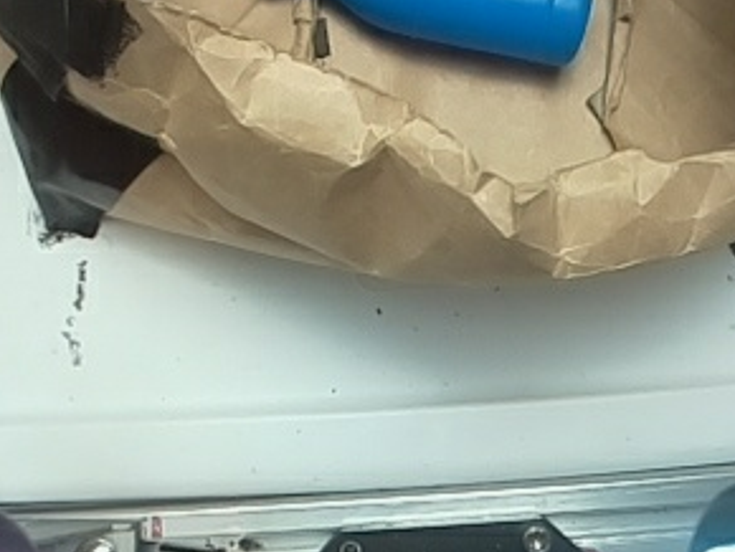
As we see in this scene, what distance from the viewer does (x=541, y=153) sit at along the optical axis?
304 mm

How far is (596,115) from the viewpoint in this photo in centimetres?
30.6

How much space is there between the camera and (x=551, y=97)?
30.6cm

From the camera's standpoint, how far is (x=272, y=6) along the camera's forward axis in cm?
30.4

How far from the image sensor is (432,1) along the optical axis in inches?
11.26

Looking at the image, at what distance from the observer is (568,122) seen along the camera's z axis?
306mm

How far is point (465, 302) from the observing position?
0.313 metres
